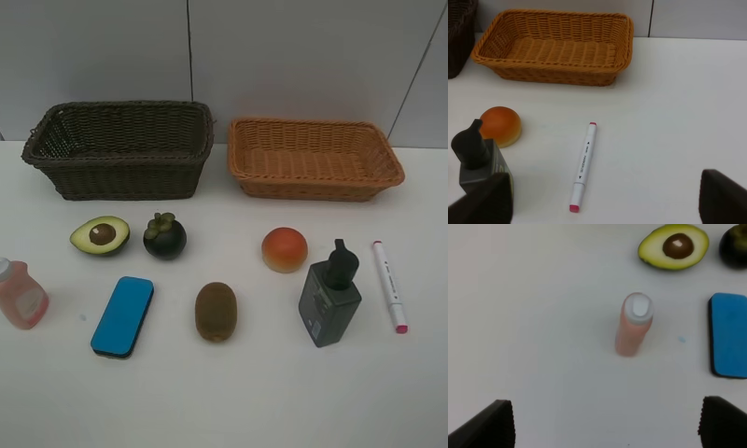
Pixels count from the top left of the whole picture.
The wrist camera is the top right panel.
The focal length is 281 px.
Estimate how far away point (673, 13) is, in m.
0.618
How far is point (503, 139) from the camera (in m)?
0.443
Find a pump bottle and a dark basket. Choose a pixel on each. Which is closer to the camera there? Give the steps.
Pump bottle: at (475, 161), depth: about 31.3 cm
Dark basket: at (459, 35), depth: about 54.8 cm
Comparison: 31.3 < 54.8
Closer: pump bottle
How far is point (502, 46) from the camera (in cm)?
61.6
